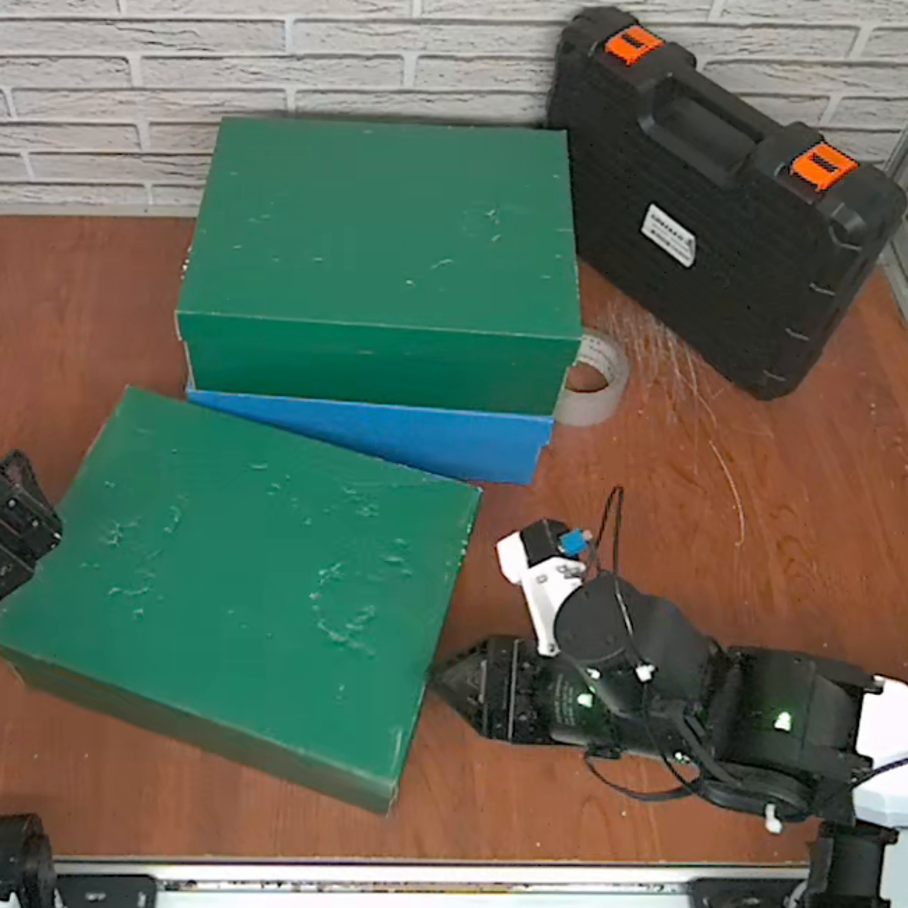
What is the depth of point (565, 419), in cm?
105.3
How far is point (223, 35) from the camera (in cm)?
108.7
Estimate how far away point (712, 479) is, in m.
1.014
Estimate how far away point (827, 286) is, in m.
0.907
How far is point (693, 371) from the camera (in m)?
1.094
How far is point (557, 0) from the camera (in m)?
1.062
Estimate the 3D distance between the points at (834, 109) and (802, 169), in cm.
34.5
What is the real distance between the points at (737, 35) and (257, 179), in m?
0.560
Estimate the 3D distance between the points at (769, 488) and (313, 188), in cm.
54.6
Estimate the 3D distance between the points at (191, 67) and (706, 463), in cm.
69.1
